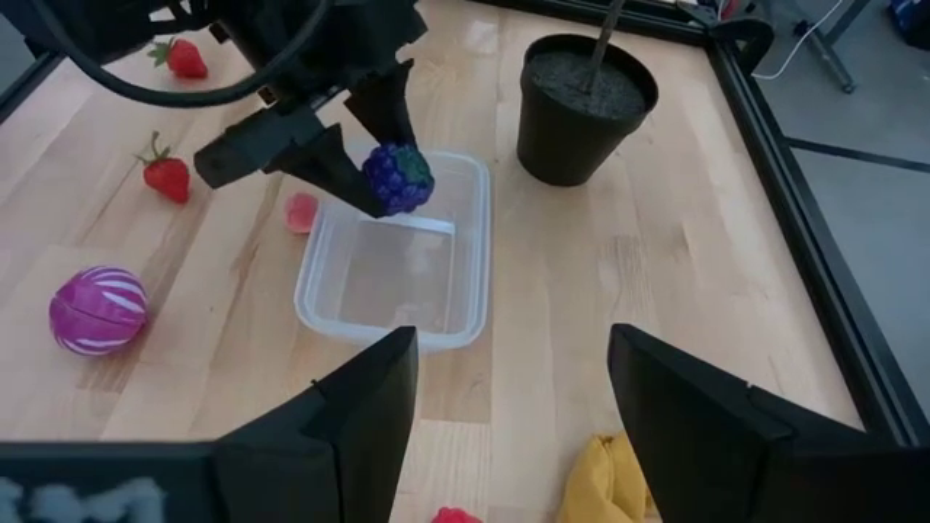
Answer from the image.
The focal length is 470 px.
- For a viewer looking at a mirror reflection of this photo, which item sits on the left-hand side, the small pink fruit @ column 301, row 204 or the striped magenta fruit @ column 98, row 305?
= the small pink fruit
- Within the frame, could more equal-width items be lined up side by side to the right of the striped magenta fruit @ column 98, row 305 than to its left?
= yes
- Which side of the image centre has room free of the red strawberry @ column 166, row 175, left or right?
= right
